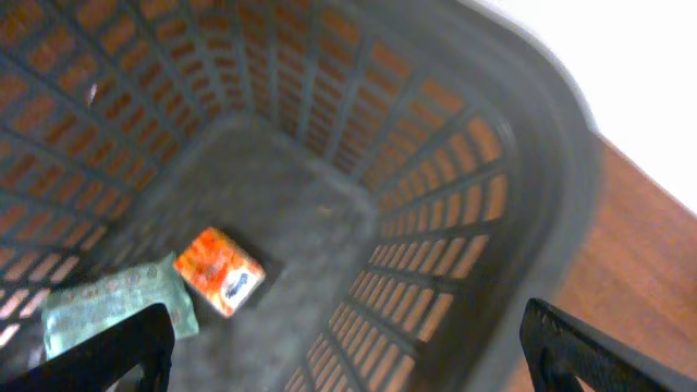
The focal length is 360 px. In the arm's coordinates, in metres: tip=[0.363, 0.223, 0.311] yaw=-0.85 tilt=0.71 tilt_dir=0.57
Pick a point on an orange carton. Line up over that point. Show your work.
Orange carton: pixel (216, 267)
Where the gripper would land: (314, 293)
Offset right in the picture ~ -0.094 m
Offset up in the picture ~ 0.024 m
Picture right, in the arm's axes = (cos(yaw), sin(yaw)) = (cos(-0.85), sin(-0.85)) = (0.660, -0.751)
Picture up, in the arm's axes = (-sin(yaw), cos(yaw)) = (0.751, 0.660)
Move = offset right * picture right + offset up * picture up = -0.094 * (0.660, -0.751) + 0.024 * (0.751, 0.660) = (-0.044, 0.086) m
New position = tip + move = (0.363, 0.223) + (-0.044, 0.086) = (0.319, 0.309) m
Distance to move = sqrt((-0.044)**2 + 0.086**2) = 0.097 m
Lined up before the move (within 0.02 m)? 0.097 >= 0.02, so no
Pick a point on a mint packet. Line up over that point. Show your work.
Mint packet: pixel (85, 308)
Where the gripper would land: (314, 293)
Offset right in the picture ~ -0.203 m
Offset up in the picture ~ -0.013 m
Picture right, in the arm's axes = (cos(yaw), sin(yaw)) = (cos(-0.85), sin(-0.85)) = (0.660, -0.751)
Picture up, in the arm's axes = (-sin(yaw), cos(yaw)) = (0.751, 0.660)
Move = offset right * picture right + offset up * picture up = -0.203 * (0.660, -0.751) + (-0.013) * (0.751, 0.660) = (-0.144, 0.144) m
New position = tip + move = (0.363, 0.223) + (-0.144, 0.144) = (0.219, 0.367) m
Distance to move = sqrt((-0.144)**2 + 0.144**2) = 0.204 m
Lined up before the move (within 0.02 m)? 0.204 >= 0.02, so no
